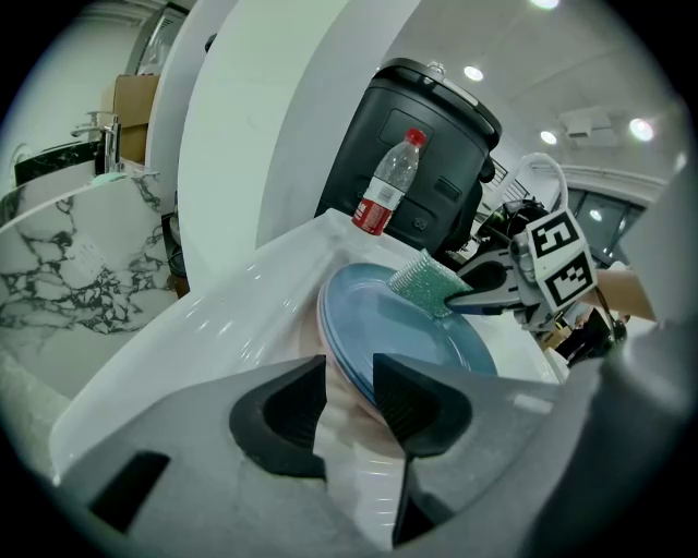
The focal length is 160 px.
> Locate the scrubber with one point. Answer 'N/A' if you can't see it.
(425, 281)
